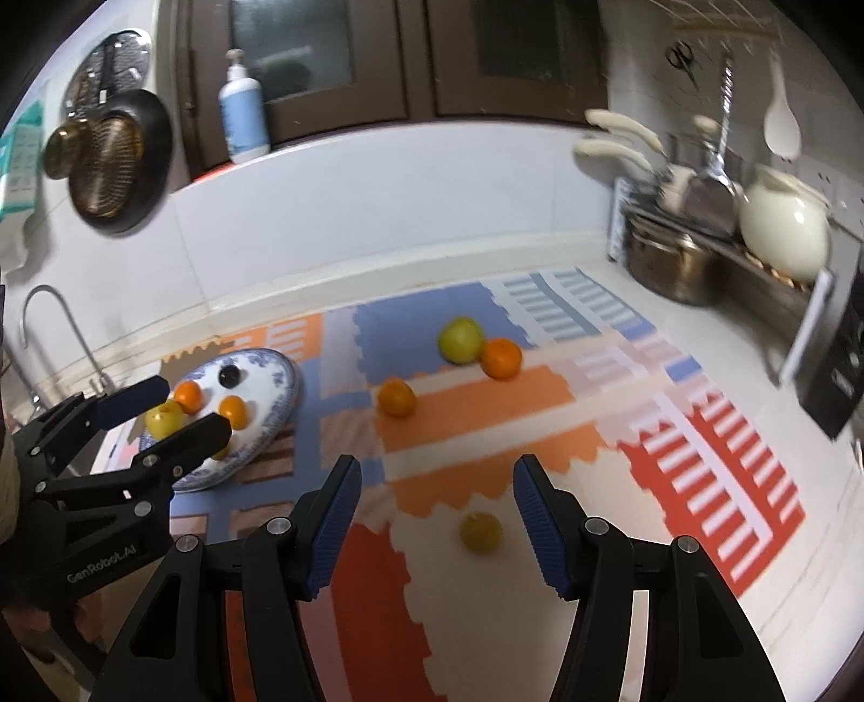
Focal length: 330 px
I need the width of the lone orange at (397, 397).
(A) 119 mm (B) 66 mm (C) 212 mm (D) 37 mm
(D) 37 mm
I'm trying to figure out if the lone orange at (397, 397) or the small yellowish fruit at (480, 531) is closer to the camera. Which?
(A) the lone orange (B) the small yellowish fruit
(B) the small yellowish fruit
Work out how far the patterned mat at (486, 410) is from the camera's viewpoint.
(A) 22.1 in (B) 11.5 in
(B) 11.5 in
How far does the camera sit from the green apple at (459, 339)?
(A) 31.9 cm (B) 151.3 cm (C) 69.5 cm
(A) 31.9 cm
